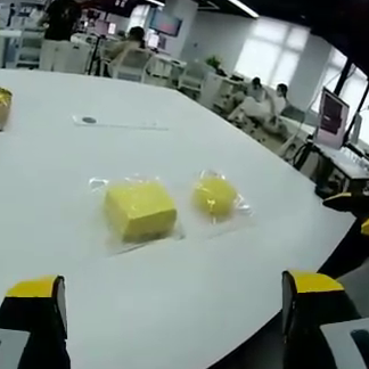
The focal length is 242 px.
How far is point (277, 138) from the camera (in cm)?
447.7
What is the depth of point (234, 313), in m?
0.26
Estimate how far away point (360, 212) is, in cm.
27.6
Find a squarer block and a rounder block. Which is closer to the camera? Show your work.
Squarer block: pixel (139, 209), depth ≈ 32.0 cm
Rounder block: pixel (215, 195), depth ≈ 42.4 cm
Comparison: 32.0 < 42.4
Closer to the camera: squarer block
